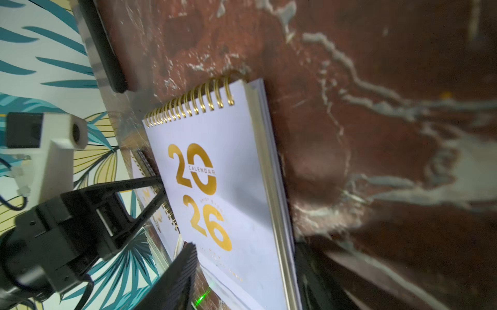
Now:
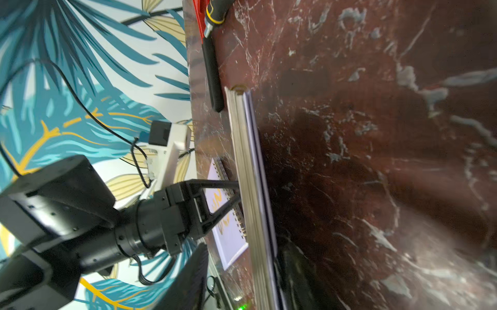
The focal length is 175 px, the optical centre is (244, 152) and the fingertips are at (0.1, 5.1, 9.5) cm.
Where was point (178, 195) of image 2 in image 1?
[60, 212]
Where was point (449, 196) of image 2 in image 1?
[315, 128]
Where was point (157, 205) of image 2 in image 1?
[23, 233]
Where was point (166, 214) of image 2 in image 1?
[42, 243]
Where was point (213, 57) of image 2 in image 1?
[97, 21]
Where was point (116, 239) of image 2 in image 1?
out of view
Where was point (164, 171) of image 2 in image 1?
[41, 181]
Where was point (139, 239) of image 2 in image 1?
[12, 285]
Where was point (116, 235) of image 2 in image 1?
out of view
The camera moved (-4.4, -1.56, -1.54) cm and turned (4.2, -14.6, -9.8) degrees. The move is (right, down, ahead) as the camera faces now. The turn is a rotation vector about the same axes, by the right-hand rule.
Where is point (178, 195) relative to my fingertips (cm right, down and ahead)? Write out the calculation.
In image 1: (60, 212)
Lens distortion: small
Corrected for the turn = (60, 212) rotated by (-4.2, 14.6, 9.8) degrees = (126, 190)
Disparity in x = 126 - 178 = -52 px
Pixels from centre = 126 - 244 = -118 px
Depth = (focal length · move right - pixels from centre · move ahead) / disparity = (175 · (-4.4) - (-118) · (-1.54)) / (-52) = (-770 - 181.72) / (-52) = -951.72 / (-52) = 18.3 cm
Right of the camera ≈ -6.9 cm
Down from the camera ≈ 4.2 cm
Offset = (right, down, depth) - fingertips = (-6.9, 4.2, 18.3) - (0.1, 5.1, 9.5) = (-7.0, -0.9, 8.8) cm
Would the fingertips close on that exact spot? no
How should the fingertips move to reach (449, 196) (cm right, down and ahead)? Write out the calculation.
In image 1: (315, 128)
Lens distortion: small
Corrected for the turn = (315, 128) rotated by (-4.2, 14.6, 9.8) degrees = (376, 157)
Disparity in x = 376 - 449 = -73 px
Pixels from centre = 376 - 244 = 132 px
Depth = (focal length · move right - pixels from centre · move ahead) / disparity = (175 · (-4.4) - 132 · (-1.54)) / (-73) = (-770 - (-203.28)) / (-73) = -566.72 / (-73) = 7.8 cm
Right of the camera ≈ 9.2 cm
Down from the camera ≈ 1.8 cm
Offset = (right, down, depth) - fingertips = (9.2, 1.8, 7.8) - (0.1, 5.1, 9.5) = (9.1, -3.3, -1.7) cm
Would the fingertips close on that exact spot? no
